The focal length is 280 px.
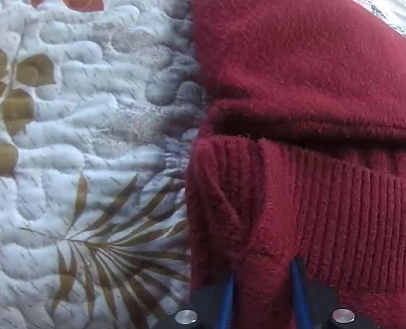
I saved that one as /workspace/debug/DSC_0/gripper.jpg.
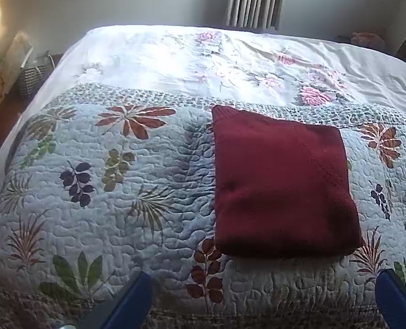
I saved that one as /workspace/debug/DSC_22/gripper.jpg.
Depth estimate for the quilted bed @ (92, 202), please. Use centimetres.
46.0 centimetres

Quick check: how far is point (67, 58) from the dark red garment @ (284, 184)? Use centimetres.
129.6 centimetres

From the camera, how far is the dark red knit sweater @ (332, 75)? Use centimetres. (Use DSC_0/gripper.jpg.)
15.6 centimetres

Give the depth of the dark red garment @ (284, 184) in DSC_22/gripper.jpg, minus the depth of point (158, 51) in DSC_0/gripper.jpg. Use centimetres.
29.6 centimetres

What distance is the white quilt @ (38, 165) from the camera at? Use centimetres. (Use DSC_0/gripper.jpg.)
12.4 centimetres

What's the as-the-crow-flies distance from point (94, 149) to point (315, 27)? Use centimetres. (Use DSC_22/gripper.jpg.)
197.1 centimetres

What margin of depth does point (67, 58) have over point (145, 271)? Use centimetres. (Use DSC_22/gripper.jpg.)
82.6 centimetres

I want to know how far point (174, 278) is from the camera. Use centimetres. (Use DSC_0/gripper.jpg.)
13.0 centimetres

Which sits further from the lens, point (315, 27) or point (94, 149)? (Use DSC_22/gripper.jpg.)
point (315, 27)

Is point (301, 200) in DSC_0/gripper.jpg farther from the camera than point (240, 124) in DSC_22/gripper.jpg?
no

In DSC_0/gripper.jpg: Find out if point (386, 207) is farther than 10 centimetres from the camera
yes

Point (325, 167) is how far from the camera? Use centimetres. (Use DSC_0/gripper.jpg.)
13.5 centimetres

